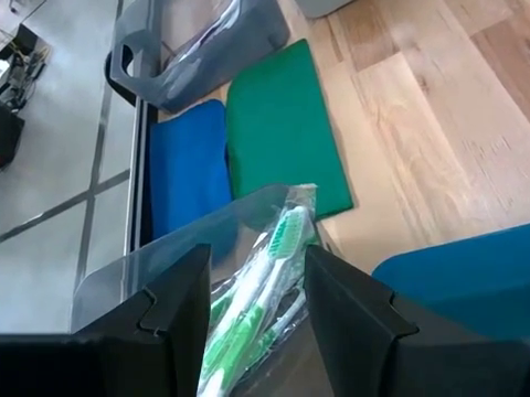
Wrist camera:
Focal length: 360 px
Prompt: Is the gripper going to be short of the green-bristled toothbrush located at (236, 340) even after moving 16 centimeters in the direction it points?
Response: no

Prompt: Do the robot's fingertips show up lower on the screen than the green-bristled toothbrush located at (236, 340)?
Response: no

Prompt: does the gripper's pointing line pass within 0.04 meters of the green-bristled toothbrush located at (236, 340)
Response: no

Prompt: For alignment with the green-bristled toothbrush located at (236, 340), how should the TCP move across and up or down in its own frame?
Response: left by 0.8 centimeters, then down by 9.9 centimeters

